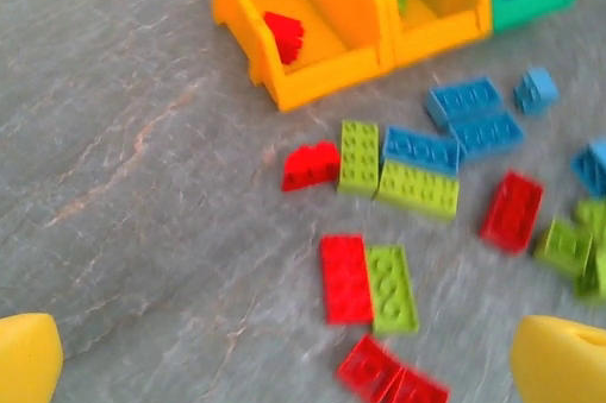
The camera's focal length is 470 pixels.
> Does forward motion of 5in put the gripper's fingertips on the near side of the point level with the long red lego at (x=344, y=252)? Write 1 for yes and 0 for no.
1
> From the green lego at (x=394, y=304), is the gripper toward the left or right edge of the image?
left
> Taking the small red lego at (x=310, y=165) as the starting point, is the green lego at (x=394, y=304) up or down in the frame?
down
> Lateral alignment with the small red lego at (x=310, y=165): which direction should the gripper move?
right
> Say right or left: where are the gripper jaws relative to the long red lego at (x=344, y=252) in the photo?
left
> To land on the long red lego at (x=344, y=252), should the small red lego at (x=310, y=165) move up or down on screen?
down
